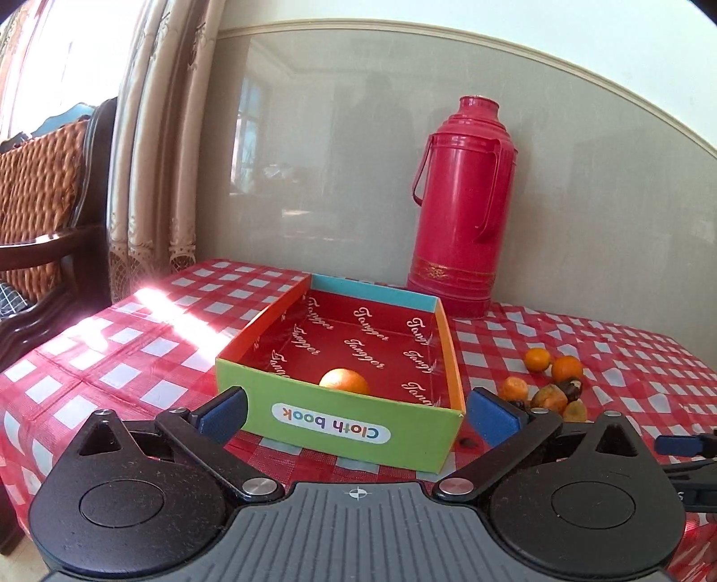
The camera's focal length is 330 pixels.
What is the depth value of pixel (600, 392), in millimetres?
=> 318
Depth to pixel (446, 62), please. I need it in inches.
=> 20.4
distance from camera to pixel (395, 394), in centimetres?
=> 30.0
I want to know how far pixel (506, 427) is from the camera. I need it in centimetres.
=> 10.0
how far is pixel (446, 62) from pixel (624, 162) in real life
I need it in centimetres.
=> 44.7
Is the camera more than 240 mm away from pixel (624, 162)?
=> Yes.
